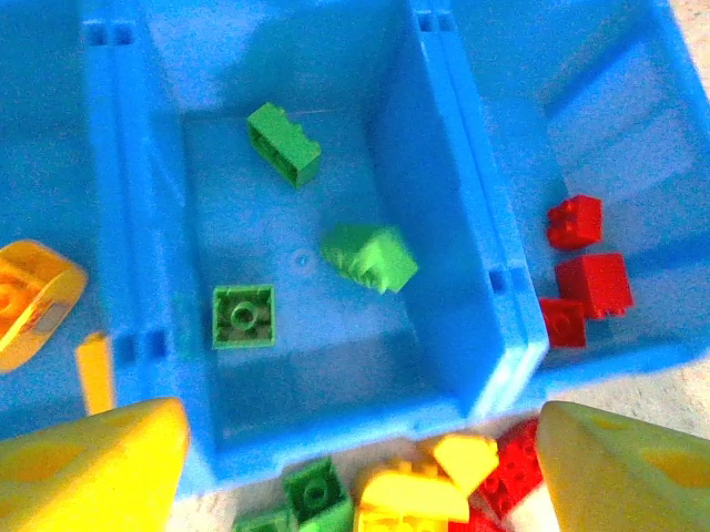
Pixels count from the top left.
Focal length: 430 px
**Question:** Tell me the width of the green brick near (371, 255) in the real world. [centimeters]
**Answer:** Around 3.3 cm across.

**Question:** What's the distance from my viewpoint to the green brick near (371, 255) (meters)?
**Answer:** Close to 0.222 m.

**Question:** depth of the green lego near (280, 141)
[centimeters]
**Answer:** Maybe 27.0 cm.

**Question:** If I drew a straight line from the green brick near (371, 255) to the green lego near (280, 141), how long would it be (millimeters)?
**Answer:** Close to 103 mm.

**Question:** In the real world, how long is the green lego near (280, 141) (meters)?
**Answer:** That's around 0.054 m.

